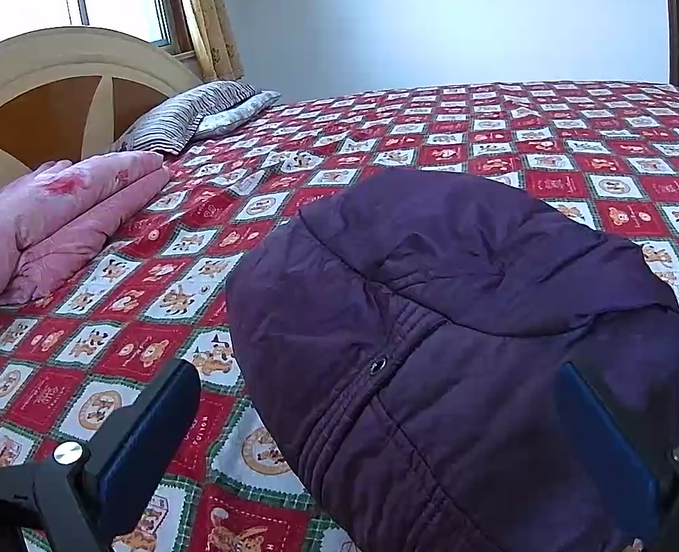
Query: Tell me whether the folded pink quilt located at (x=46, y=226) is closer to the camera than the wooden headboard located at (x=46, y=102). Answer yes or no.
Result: Yes.
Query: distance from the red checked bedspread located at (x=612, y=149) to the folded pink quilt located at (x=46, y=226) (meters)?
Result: 1.048 metres.
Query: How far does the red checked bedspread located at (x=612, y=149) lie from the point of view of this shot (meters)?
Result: 0.655 metres.
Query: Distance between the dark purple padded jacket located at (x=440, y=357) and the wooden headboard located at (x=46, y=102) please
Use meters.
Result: 1.417 metres.
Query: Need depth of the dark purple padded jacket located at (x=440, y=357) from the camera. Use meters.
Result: 0.179 metres.
